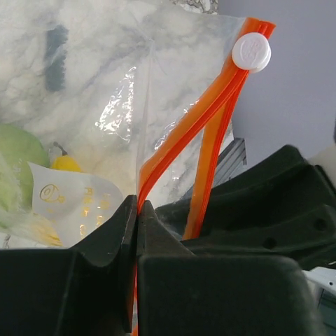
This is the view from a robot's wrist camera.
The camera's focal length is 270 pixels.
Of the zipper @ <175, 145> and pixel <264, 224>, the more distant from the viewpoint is pixel <264, 224>.
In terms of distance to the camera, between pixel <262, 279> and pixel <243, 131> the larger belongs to pixel <243, 131>.
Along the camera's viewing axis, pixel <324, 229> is 6.7 in out.
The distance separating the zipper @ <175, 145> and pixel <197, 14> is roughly 19.8 in.
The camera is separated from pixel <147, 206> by 5.0 in.
